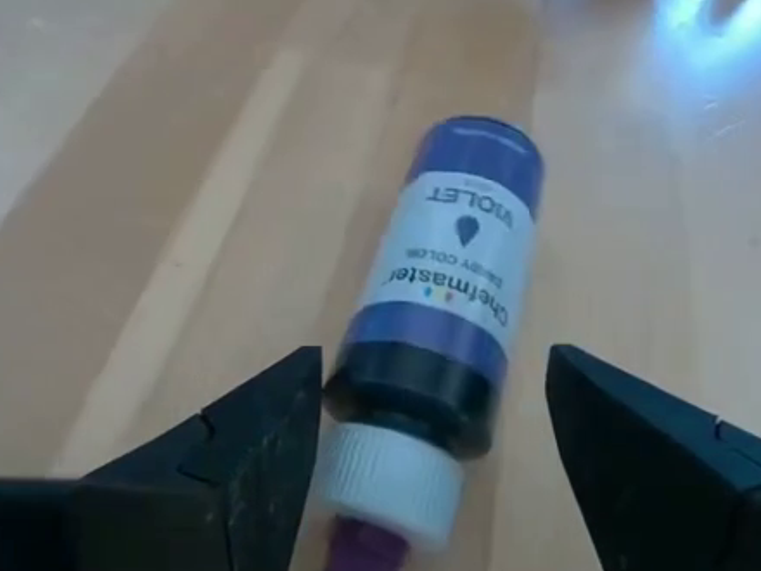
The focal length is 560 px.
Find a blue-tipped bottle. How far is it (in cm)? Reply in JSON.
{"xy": [419, 374], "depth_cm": 10.3}
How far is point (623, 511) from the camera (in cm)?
7.8
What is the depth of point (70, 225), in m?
0.15
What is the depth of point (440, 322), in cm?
10.9
